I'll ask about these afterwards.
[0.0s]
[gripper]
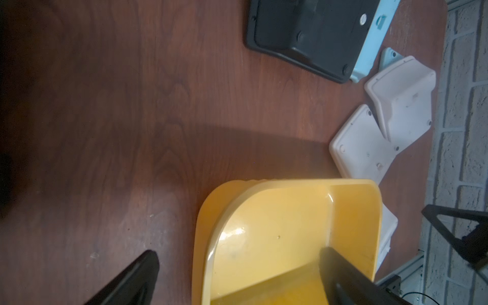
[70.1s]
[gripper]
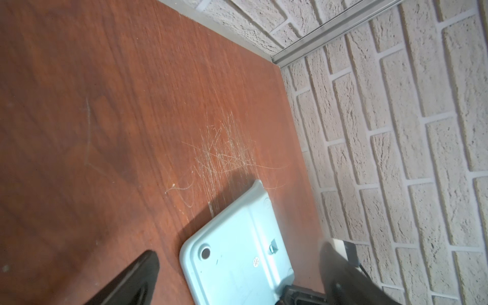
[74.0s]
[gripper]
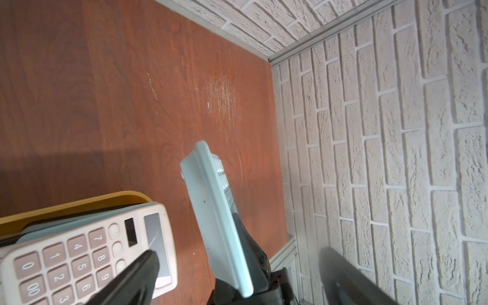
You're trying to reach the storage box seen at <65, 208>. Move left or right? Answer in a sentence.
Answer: Compared with the jaws, the storage box seen at <65, 208> is off to the left.
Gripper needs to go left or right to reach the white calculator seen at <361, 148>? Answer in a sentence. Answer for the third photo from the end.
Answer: The side of the gripper that the white calculator seen at <361, 148> is on is the right.
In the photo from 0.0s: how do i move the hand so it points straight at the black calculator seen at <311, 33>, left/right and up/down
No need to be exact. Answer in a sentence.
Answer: Depth aside, aligning with the black calculator seen at <311, 33> needs a move of 3 in right and 4 in up.
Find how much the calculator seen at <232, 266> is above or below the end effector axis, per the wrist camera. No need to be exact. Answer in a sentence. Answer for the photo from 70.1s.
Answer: To line the gripper up with the calculator seen at <232, 266> in its own frame, it must move 3 in down.
